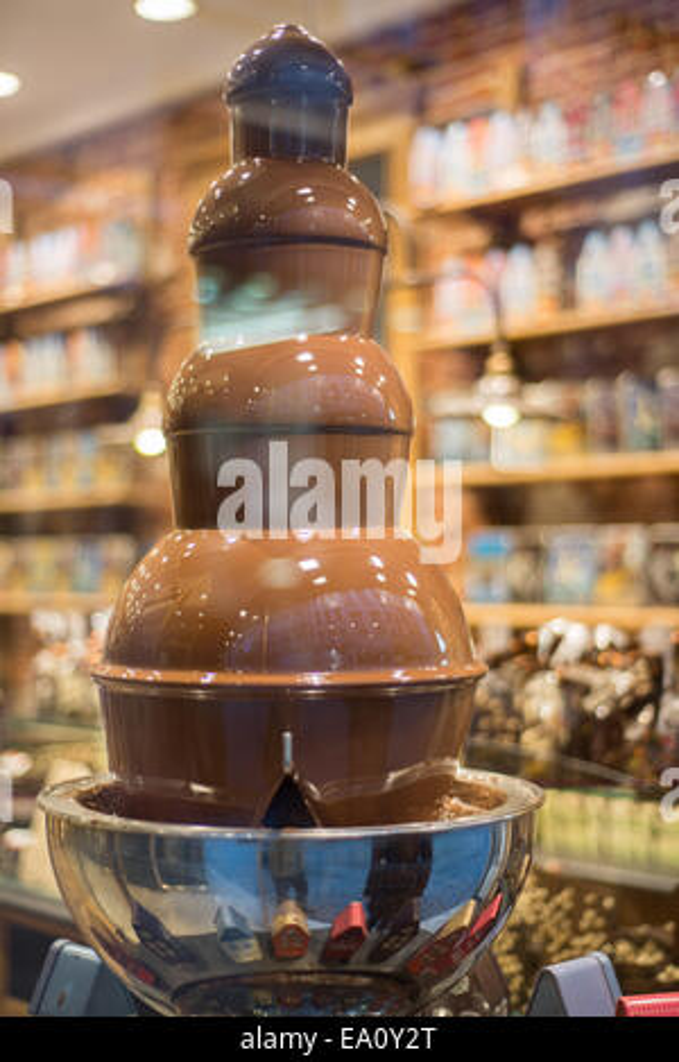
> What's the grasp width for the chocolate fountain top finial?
0.1 meters
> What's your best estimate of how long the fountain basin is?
0.4 meters
